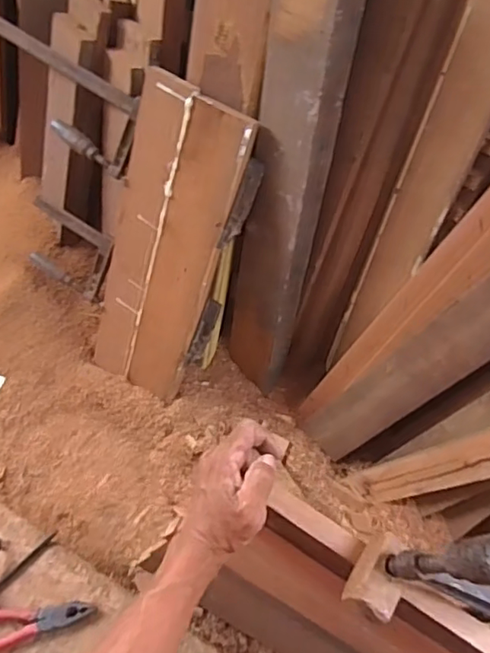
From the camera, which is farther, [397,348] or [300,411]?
[300,411]

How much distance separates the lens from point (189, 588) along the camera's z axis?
1.715 ft

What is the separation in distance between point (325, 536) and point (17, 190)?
1225mm

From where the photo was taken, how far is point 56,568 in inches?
35.36

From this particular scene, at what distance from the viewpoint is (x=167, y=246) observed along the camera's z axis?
1106mm

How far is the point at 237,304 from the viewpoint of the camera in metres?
1.22

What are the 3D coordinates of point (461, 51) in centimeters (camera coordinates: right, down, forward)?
(29.4, -37.4, 70.1)

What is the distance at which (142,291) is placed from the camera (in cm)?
119.1

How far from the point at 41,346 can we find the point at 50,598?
0.60 m

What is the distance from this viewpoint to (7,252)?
4.542 ft

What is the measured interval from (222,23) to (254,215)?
0.34 metres

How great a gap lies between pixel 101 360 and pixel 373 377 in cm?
62.5

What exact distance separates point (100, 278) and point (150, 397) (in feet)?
0.94

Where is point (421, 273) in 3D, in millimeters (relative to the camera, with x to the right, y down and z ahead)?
(299, -91, 922)

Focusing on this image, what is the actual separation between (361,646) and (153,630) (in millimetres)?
375

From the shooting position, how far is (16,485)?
121.1 cm

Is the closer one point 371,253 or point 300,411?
point 371,253

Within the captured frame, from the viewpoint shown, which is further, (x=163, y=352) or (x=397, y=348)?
(x=163, y=352)

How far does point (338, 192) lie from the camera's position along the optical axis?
37.74 inches

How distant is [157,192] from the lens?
41.06 inches

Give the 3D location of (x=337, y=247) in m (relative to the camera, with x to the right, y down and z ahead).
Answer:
(0.176, -0.152, 1.040)

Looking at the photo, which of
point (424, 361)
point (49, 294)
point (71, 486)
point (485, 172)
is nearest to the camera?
point (485, 172)

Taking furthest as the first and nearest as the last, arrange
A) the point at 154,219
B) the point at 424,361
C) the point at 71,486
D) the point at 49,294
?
the point at 49,294, the point at 71,486, the point at 154,219, the point at 424,361
